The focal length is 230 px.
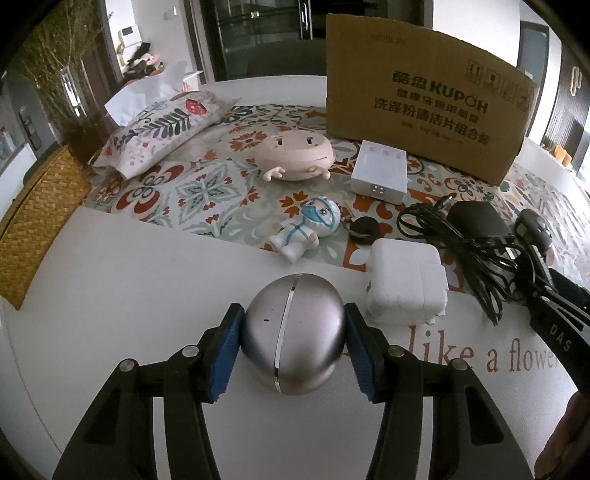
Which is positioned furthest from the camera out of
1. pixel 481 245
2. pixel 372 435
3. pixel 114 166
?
pixel 114 166

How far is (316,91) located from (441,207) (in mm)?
373

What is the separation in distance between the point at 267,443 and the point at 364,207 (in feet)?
0.586

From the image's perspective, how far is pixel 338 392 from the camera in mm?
103

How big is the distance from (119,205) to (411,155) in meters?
0.353

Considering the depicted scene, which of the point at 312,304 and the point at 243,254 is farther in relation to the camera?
the point at 243,254

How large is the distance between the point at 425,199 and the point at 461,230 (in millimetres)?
55

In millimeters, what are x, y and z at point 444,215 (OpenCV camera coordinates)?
(133, -32, 165)

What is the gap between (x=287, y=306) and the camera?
101 millimetres

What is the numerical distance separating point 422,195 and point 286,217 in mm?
129

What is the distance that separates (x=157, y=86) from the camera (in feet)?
0.707

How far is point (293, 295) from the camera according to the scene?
105 mm

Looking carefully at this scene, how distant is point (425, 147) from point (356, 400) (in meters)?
0.247

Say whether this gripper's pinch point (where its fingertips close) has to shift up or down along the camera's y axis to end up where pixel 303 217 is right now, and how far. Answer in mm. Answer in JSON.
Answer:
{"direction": "up", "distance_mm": 56}

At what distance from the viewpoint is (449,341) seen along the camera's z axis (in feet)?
0.356

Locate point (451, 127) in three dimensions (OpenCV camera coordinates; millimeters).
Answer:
(165, -128, 165)

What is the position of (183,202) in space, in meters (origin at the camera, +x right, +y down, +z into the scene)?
(-0.106, -0.047, 0.198)

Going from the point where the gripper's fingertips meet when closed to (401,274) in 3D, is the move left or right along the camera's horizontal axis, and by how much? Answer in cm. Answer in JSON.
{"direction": "right", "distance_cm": 5.7}

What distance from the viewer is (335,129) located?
23.1 centimetres

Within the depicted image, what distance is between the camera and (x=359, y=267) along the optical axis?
14.5 cm

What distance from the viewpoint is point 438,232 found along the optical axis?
0.134 m

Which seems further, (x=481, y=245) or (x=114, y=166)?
(x=114, y=166)

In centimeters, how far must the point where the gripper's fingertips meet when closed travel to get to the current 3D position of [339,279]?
3.6

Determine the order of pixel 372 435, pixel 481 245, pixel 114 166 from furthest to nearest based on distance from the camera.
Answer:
1. pixel 114 166
2. pixel 481 245
3. pixel 372 435

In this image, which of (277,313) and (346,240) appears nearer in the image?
(277,313)

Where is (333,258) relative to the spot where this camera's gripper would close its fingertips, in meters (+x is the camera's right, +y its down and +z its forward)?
(0.028, -0.030, 0.020)

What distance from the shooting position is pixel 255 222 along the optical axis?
175 mm
